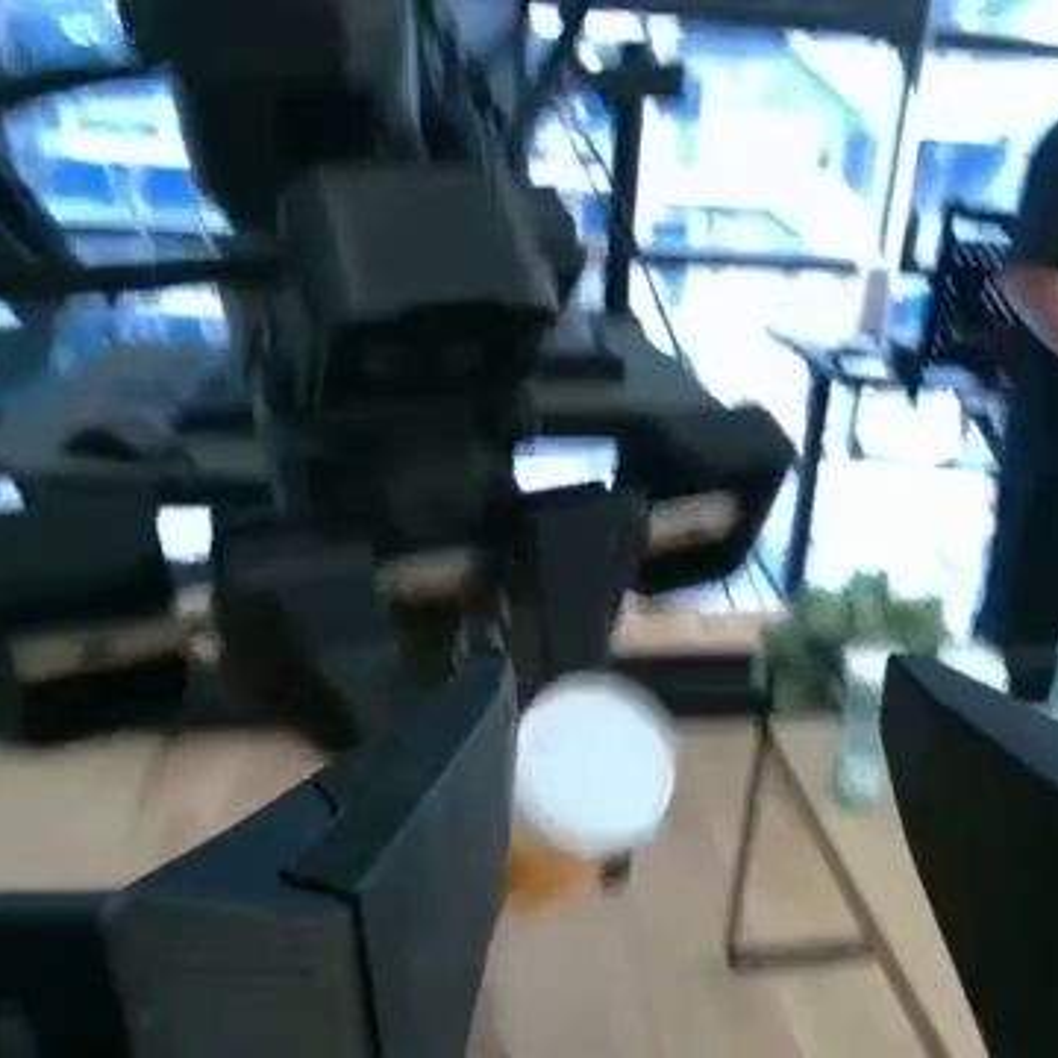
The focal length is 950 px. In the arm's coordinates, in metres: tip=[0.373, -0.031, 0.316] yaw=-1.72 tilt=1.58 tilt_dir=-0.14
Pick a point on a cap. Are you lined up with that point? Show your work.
Cap: at (592, 771)
Going straight down, the gripper lands: below the picture
Gap right in the picture: about -0.013 m
Gap up in the picture: about 0.034 m
Picture right, in the arm's axes = (cos(yaw), sin(yaw)) = (cos(-1.72), sin(-1.72)) = (-0.149, -0.989)
Picture up, in the arm's axes = (-sin(yaw), cos(yaw)) = (0.989, -0.149)
Move = gap right * picture right + gap up * picture up = -0.013 * (-0.149, -0.989) + 0.034 * (0.989, -0.149) = (0.036, 0.008) m
Target = tip + move = (0.373, -0.031) + (0.036, 0.008) = (0.409, -0.023) m
Length of the move = sqrt(0.036^2 + 0.008^2) = 0.037 m
Lined up (within 0.02 m)? 0.037 >= 0.02, so no
